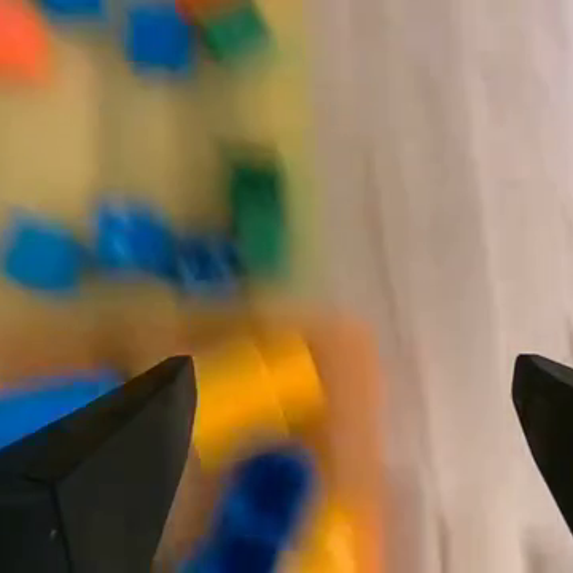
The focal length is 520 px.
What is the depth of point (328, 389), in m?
0.28
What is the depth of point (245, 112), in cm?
29.8
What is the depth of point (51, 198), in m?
0.28
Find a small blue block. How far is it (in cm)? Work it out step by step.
Position in the image: (159, 32)
Edges: (126, 38), (191, 38)
Span in the image = 191 - 126 = 65 px
Physical span ≈ 3.6 cm
Depth = focal length * physical span / span in the image = 520 * 3.6 / 65 = 28.8 cm
